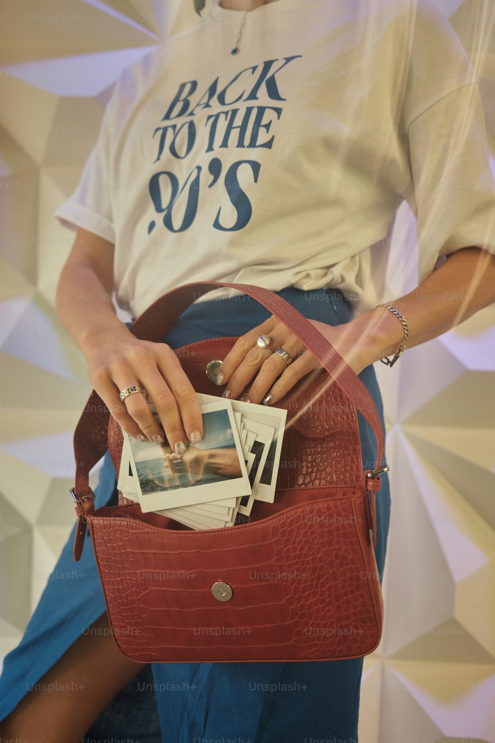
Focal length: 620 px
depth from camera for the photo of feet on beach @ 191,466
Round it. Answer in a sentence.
The distance between the camera and the photo of feet on beach @ 191,466 comes out to 51 centimetres.
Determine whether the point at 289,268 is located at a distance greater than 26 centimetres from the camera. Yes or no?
Yes.
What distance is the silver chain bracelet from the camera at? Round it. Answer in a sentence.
The range from the camera to the silver chain bracelet is 57 centimetres.
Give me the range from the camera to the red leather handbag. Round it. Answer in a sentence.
Seen from the camera, the red leather handbag lies at a depth of 49 centimetres.
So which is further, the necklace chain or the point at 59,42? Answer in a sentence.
Comparing how far the necklace chain and the point at 59,42 are from the camera, the farther is the point at 59,42.
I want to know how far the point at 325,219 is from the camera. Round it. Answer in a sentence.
The estimated depth of the point at 325,219 from the camera is 60 centimetres.
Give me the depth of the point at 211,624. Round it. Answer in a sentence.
The point at 211,624 lies at roughly 51 centimetres from the camera.
